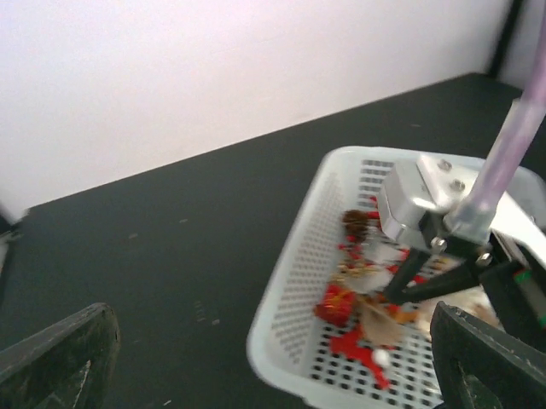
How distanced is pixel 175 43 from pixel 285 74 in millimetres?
223

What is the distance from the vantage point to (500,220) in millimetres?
134

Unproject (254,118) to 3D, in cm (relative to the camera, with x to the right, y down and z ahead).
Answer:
(-4.2, -19.0, 71.3)

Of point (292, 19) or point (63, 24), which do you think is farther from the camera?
point (292, 19)

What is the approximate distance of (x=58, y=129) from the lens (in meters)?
0.576

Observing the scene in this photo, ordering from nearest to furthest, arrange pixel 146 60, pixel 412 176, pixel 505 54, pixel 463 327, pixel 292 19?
1. pixel 463 327
2. pixel 412 176
3. pixel 146 60
4. pixel 292 19
5. pixel 505 54

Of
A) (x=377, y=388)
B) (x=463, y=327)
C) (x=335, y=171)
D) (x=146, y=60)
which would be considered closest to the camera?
(x=463, y=327)

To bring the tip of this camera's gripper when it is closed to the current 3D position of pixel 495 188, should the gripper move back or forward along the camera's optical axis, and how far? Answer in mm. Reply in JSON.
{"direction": "forward", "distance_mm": 20}

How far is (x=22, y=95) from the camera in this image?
525 mm

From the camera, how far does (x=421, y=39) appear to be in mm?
757

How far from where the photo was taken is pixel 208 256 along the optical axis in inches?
19.84

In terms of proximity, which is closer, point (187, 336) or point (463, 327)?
point (463, 327)

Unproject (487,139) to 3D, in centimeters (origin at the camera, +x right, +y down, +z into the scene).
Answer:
(41.8, -13.3, 65.0)

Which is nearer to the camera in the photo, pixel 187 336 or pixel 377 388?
pixel 377 388

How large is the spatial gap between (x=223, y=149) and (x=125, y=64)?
0.244 m

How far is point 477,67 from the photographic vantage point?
0.884m

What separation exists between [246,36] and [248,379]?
1.820ft

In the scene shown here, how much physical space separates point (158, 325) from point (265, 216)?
231mm

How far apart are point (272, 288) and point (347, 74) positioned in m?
0.578

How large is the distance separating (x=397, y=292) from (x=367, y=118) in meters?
0.589

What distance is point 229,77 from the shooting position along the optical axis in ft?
2.090

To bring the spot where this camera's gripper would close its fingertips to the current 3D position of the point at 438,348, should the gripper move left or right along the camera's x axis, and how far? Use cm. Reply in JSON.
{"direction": "right", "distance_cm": 4.4}

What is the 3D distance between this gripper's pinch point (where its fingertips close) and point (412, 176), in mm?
96

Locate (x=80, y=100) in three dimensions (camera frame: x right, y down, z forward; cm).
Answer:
(-32.8, -18.1, 56.1)

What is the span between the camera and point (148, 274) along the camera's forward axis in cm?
49.1

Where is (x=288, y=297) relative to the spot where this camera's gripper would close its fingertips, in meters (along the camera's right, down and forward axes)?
(0.014, 0.060, 0.247)

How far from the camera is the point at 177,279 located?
47.9 centimetres
